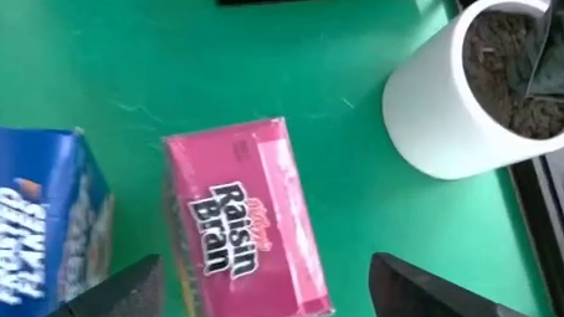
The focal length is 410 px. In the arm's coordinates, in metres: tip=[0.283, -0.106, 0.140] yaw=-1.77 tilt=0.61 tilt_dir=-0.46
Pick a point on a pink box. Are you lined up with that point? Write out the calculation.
Pink box: at (244, 231)
Where the gripper would land if lowered straight down: (261, 280)
Offset right in the picture ≈ -0.005 m
Offset up in the picture ≈ 0.015 m
Picture right, in the arm's axes = (cos(yaw), sin(yaw)) = (cos(-1.77), sin(-1.77)) = (-0.198, -0.980)
Picture up, in the arm's axes = (-sin(yaw), cos(yaw)) = (0.980, -0.198)
Move = offset right * picture right + offset up * picture up = -0.005 * (-0.198, -0.980) + 0.015 * (0.980, -0.198) = (0.016, 0.002) m
Target = tip + move = (0.283, -0.106) + (0.016, 0.002) = (0.299, -0.104) m
Length of the move = sqrt(0.016^2 + 0.002^2) = 0.016 m
Lined up (within 0.02 m)? 0.016 < 0.02, so yes
